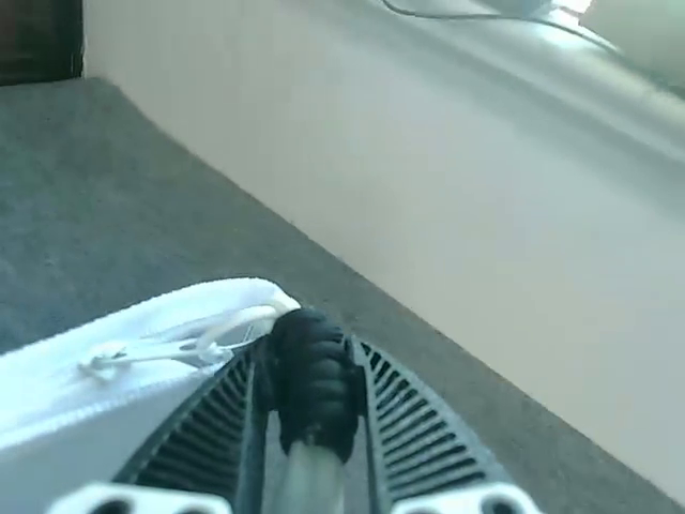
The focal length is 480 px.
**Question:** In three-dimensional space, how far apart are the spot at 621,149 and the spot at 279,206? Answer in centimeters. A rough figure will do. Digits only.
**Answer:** 33

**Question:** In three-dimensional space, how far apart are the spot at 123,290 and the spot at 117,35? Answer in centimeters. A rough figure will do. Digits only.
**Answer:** 35

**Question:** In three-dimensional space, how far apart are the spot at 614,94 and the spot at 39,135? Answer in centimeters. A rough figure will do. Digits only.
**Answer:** 54

